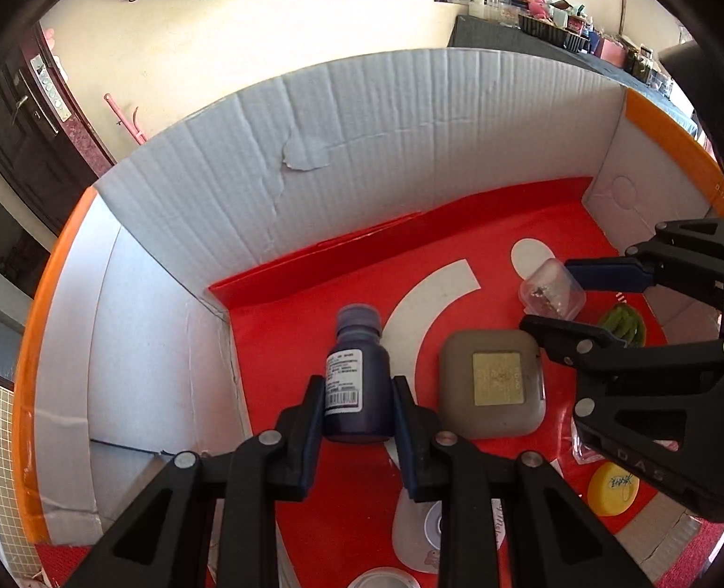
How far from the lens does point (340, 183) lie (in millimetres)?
106

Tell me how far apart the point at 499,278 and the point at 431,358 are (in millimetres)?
56

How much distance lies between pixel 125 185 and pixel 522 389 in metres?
0.161

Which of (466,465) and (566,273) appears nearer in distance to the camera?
(466,465)

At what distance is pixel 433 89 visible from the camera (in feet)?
0.273

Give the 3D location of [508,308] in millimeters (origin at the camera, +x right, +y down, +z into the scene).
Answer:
(71, 6, 127)

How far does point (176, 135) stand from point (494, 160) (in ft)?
0.428

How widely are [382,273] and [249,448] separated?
0.100 metres

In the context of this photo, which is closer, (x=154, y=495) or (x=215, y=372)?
(x=154, y=495)

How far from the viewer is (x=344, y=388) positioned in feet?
0.316

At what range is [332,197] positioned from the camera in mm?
110

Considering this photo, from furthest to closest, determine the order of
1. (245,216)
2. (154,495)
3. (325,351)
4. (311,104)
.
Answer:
(325,351), (245,216), (311,104), (154,495)

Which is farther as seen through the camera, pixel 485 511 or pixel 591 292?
pixel 591 292

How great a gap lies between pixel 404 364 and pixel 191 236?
0.339ft

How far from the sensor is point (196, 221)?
3.67 inches

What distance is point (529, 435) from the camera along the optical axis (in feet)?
0.320

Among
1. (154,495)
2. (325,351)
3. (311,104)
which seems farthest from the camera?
(325,351)

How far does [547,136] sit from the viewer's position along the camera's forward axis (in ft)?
0.349

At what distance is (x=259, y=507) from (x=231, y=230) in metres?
0.097

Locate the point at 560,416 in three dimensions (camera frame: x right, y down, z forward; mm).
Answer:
(91, 54, 99)

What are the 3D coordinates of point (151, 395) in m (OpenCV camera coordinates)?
(-0.065, 0.030, 0.067)

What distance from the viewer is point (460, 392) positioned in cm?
9.7

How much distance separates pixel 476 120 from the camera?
9.7 cm
